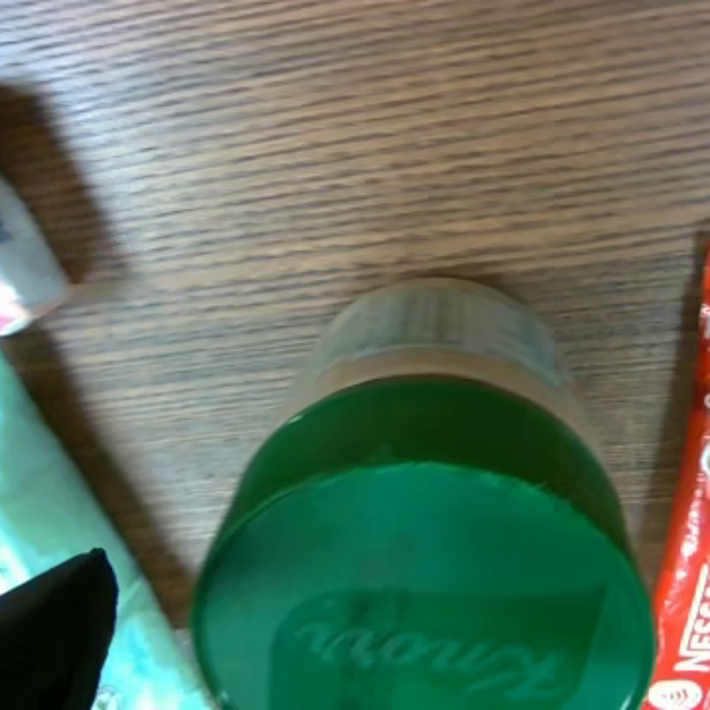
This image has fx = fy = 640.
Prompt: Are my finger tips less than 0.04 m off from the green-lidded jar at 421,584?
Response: yes

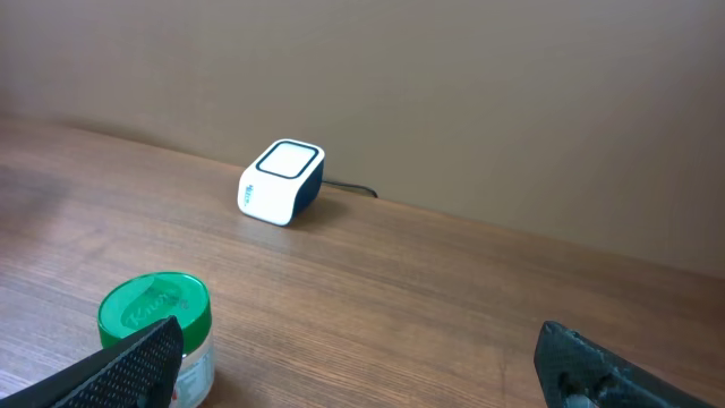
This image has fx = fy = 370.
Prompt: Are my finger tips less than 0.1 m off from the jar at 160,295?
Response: no

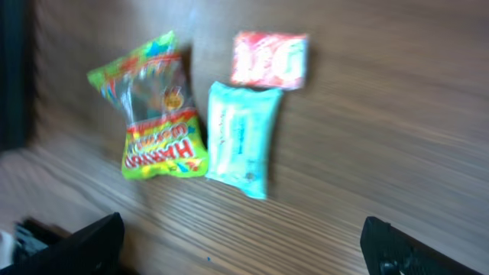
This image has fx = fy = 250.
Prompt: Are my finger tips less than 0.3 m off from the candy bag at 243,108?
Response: yes

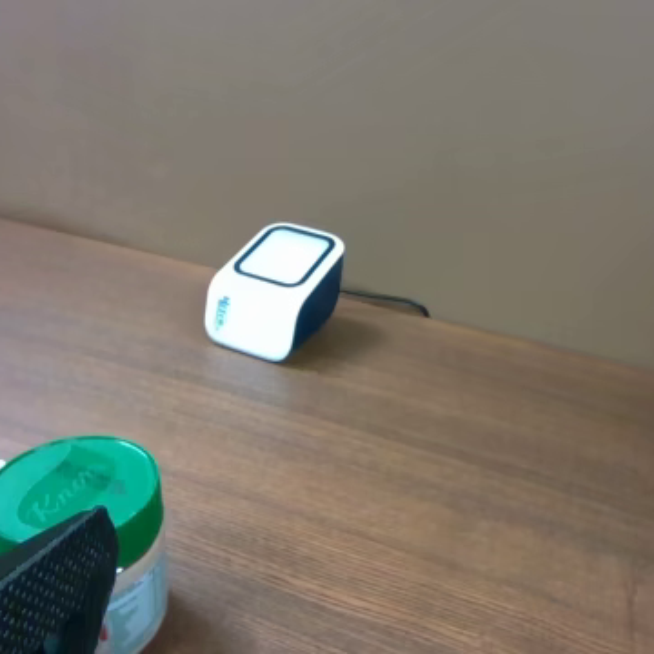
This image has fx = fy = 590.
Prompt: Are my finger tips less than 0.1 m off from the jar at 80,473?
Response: no

